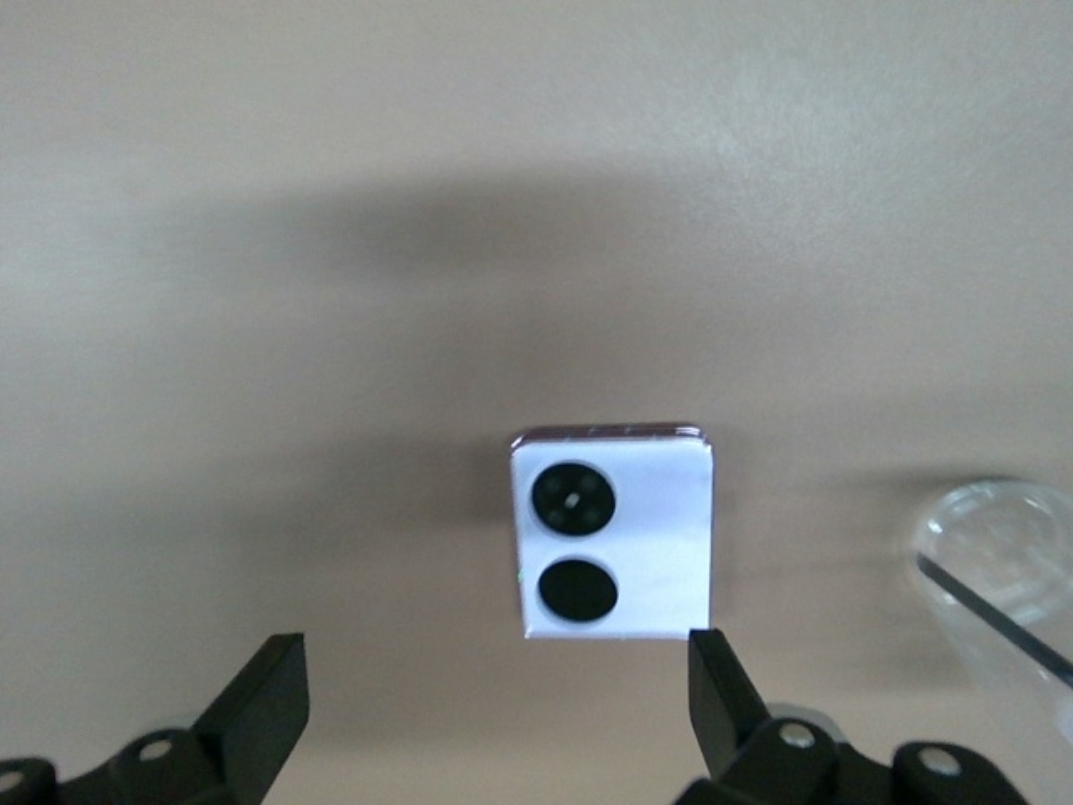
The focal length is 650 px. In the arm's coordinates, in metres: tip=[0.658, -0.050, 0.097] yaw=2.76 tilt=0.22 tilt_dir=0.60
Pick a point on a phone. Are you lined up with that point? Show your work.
Phone: pixel (612, 498)
Spot straight below the gripper: (539, 490)
Offset right in the picture ≈ 0.028 m
Offset up in the picture ≈ -0.003 m
Picture right, in the arm's axes = (cos(yaw), sin(yaw)) = (cos(2.76), sin(2.76)) = (-0.928, 0.372)
Picture up, in the arm's axes = (-sin(yaw), cos(yaw)) = (-0.372, -0.928)
Move = offset right × picture right + offset up × picture up = 0.028 × (-0.928, 0.372) + (-0.003) × (-0.372, -0.928) = (-0.025, 0.013) m
New position = tip + move = (0.658, -0.050) + (-0.025, 0.013) = (0.633, -0.037) m
Length of the move = √((-0.025)² + 0.013²) = 0.028 m
Lined up (within 0.02 m)? 0.028 ≥ 0.02, so no
